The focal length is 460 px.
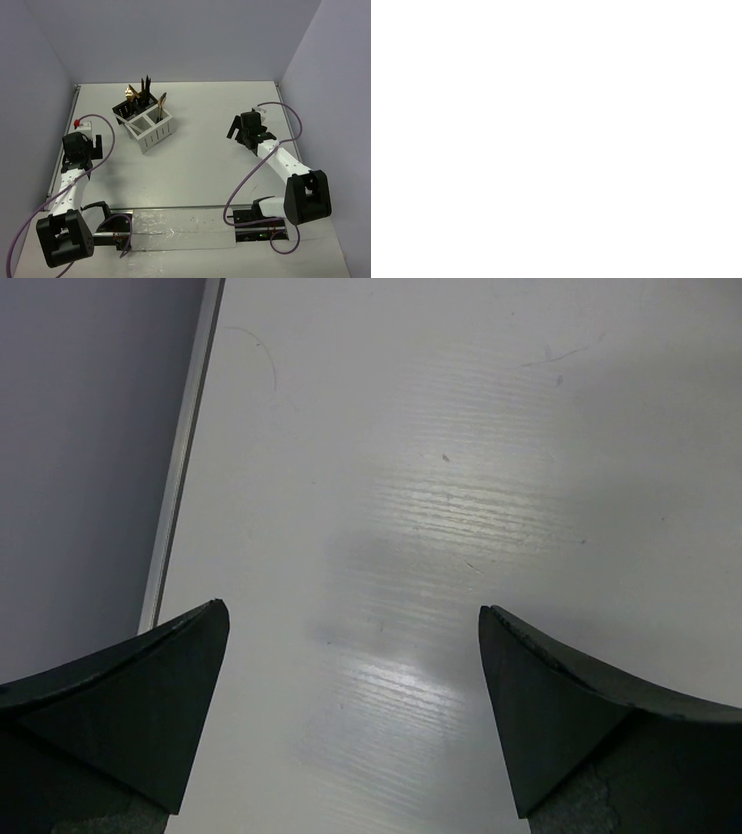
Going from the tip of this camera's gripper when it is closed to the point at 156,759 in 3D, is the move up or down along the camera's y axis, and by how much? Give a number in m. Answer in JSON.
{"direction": "down", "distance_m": 0.028}

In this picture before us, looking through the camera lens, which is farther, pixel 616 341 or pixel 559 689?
pixel 616 341

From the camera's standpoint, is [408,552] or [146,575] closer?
[408,552]

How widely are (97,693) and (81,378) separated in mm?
242

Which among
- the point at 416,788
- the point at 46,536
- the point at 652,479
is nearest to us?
the point at 652,479

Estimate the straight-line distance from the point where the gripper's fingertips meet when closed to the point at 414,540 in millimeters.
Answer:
94

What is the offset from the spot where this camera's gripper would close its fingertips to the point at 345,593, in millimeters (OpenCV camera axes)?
(-7, 1, 95)

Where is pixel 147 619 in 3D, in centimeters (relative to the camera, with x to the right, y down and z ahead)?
(-14.3, 3.9, 29.1)

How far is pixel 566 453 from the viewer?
216 millimetres

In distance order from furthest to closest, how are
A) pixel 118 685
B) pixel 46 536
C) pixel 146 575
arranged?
pixel 146 575 → pixel 46 536 → pixel 118 685

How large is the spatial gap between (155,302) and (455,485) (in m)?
0.224

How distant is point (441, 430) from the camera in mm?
233

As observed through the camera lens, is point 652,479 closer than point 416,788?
Yes

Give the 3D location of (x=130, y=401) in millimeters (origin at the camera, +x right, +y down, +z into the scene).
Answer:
(-151, -100, 284)

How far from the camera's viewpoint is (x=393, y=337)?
0.242 m

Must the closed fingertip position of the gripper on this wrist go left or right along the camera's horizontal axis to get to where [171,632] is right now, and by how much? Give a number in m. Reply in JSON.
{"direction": "left", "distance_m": 0.043}

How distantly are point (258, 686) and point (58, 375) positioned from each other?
0.202m

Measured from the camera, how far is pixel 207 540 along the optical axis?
270mm

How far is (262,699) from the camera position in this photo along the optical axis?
256 mm

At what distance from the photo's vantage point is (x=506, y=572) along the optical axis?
0.727 feet

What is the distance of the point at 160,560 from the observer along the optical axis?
28.7 centimetres

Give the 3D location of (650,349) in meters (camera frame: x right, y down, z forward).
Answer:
(0.130, -0.097, 0.207)

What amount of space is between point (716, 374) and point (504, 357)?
0.093 m

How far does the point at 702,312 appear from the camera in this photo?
202 millimetres

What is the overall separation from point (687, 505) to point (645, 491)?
0.061 ft

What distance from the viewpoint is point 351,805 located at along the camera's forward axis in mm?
240

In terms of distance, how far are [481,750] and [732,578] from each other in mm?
137
